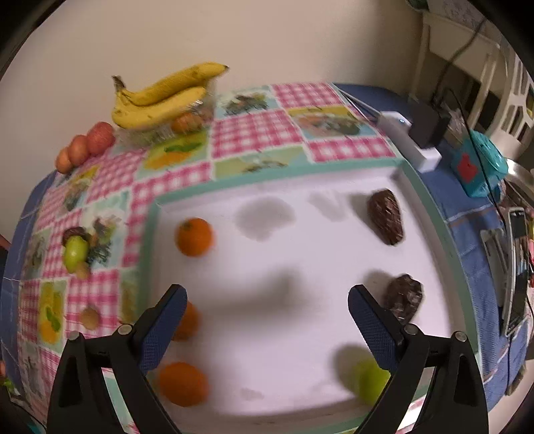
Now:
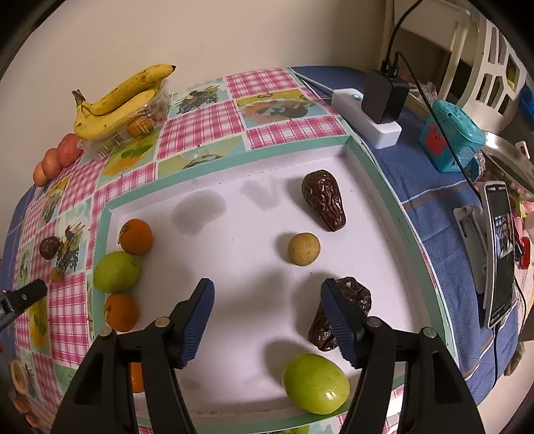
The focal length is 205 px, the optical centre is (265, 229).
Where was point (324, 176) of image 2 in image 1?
[389, 195]
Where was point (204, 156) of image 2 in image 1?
[266, 162]
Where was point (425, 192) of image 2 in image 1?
[459, 214]
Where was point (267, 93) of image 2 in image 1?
[317, 107]
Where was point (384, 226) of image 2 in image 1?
[431, 243]
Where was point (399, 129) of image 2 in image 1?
[439, 155]
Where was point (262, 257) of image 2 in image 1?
[333, 267]
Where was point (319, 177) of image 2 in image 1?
[385, 196]
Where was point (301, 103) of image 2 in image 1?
[351, 121]
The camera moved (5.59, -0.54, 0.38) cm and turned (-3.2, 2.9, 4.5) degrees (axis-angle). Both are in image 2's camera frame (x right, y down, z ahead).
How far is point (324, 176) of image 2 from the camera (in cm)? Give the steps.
Same point in image 1: (389, 195)
Lens distortion: too large to triangulate
Depth ≈ 16.6 cm
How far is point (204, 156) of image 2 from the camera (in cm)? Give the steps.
Same point in image 1: (266, 162)
Lens distortion: too large to triangulate
Depth ≈ 23.0 cm
